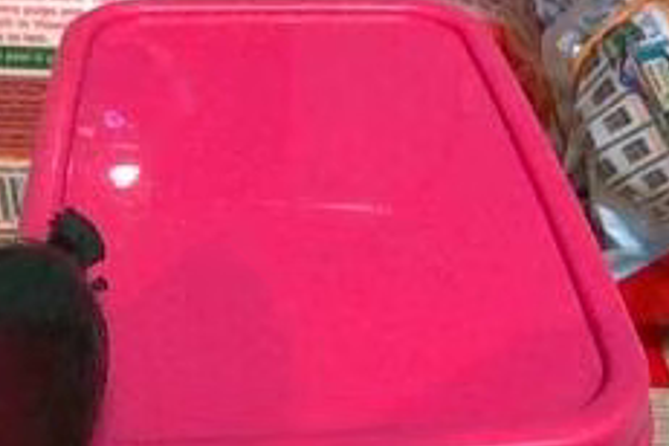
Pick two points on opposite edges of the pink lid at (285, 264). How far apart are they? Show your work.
True size ≈ 5.4 cm
Opposite edges: (105, 274), (594, 247)
Size in pixels = √((594 − 105)² + (274 − 247)²) = 490 px
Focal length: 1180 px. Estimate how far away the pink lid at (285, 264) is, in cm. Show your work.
Distance from the camera = focal length × true size ÷ size in pixels = 1180 × 5.4 ÷ 490 = 13.0 cm
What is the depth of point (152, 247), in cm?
13.0
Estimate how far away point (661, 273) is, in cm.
19.9
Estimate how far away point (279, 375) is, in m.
0.11
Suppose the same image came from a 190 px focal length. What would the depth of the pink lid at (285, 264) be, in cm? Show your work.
Distance from the camera = focal length × true size ÷ size in pixels = 190 × 5.4 ÷ 490 = 2.1 cm
